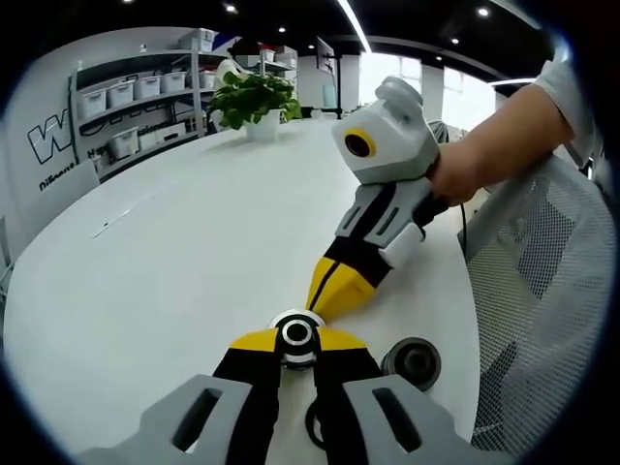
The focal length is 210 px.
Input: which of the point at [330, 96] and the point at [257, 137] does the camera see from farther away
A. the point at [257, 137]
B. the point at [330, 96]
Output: B. the point at [330, 96]
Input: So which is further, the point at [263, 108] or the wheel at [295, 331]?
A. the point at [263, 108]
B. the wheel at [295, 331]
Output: A. the point at [263, 108]
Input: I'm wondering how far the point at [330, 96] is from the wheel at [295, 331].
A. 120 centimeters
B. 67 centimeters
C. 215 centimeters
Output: C. 215 centimeters
